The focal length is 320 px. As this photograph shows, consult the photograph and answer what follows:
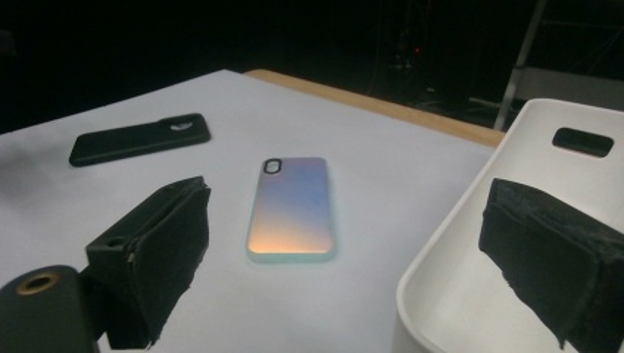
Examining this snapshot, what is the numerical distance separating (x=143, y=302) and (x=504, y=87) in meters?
2.02

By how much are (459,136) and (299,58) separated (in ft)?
4.28

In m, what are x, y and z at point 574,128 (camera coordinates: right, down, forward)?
(0.226, -0.040, 0.273)

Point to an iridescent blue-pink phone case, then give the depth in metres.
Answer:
(295,205), 0.300 metres

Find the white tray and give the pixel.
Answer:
(442, 271)

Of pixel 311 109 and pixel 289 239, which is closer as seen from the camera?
pixel 289 239

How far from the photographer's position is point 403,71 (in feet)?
6.09

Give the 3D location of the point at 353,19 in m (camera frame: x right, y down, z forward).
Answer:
(0.192, -0.702, 1.436)

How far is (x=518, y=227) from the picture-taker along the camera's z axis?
0.07 meters

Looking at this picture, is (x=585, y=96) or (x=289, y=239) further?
(x=585, y=96)

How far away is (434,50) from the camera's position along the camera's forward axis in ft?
6.41

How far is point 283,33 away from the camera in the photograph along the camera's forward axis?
157.9 cm

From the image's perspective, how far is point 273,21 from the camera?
61.44 inches

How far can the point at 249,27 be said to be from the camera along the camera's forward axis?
4.852ft

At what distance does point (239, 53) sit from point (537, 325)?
1510mm

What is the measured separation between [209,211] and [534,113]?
1.011 ft

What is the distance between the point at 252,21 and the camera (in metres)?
1.49

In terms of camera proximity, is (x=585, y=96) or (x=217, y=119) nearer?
(x=217, y=119)

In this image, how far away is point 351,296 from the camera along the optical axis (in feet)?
0.76
